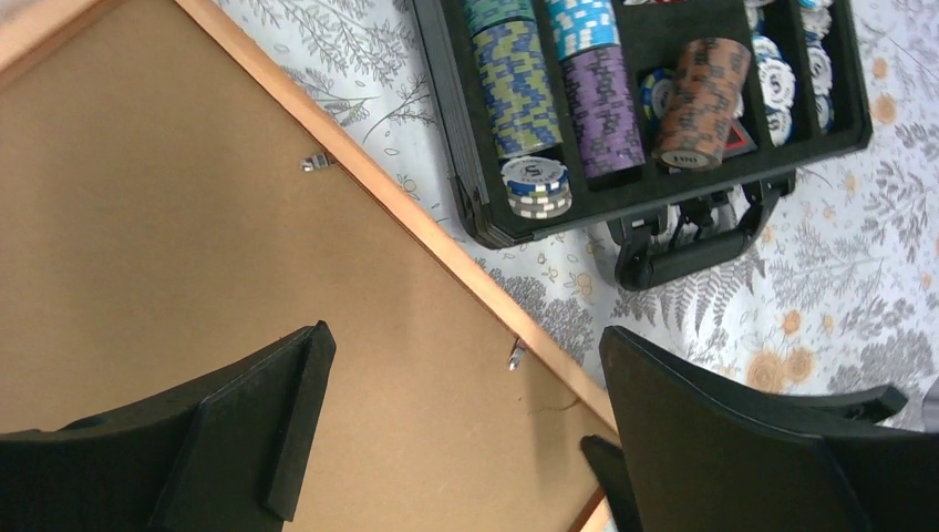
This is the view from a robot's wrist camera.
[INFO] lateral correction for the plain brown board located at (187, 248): left
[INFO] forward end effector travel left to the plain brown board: 9.1 cm
